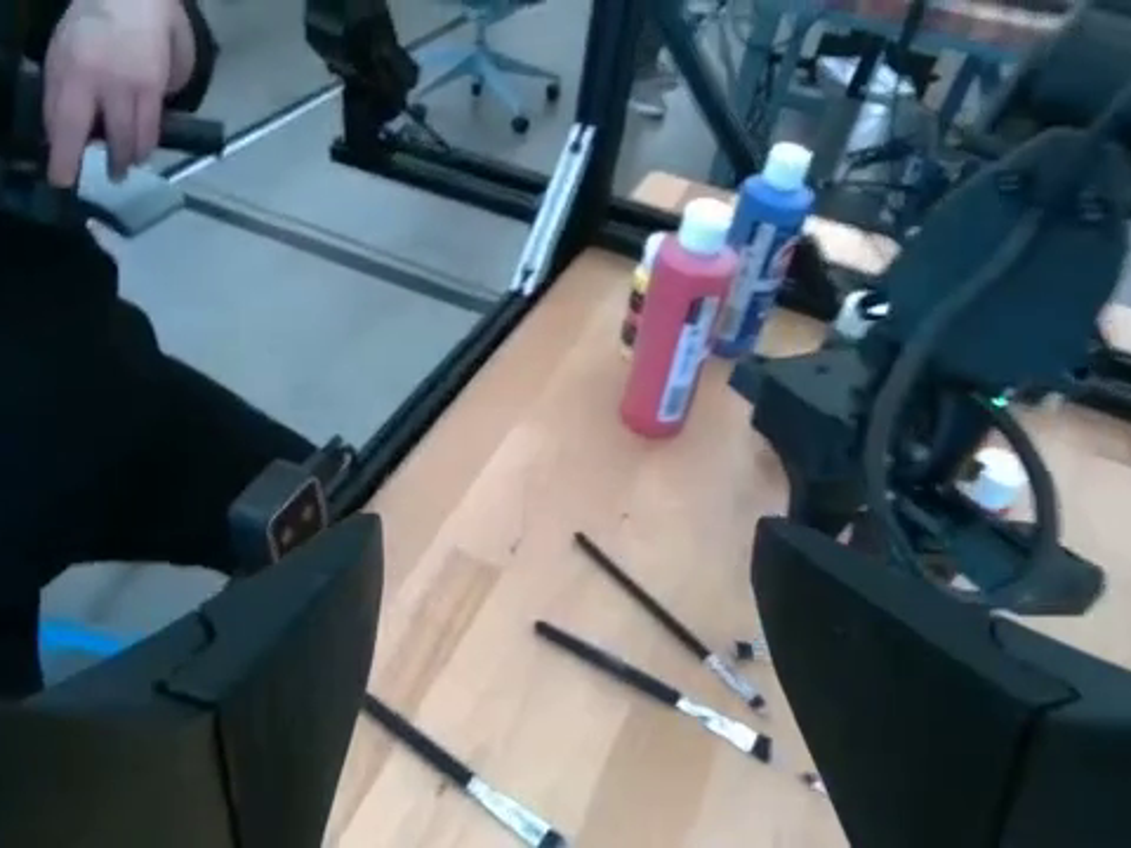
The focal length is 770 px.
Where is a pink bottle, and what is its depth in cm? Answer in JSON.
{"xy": [693, 267], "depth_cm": 45.0}
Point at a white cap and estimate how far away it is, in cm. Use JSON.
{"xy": [705, 213], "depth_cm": 44.3}
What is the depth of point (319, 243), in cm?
222.0
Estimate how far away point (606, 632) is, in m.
0.421
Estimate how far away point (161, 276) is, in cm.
204.2
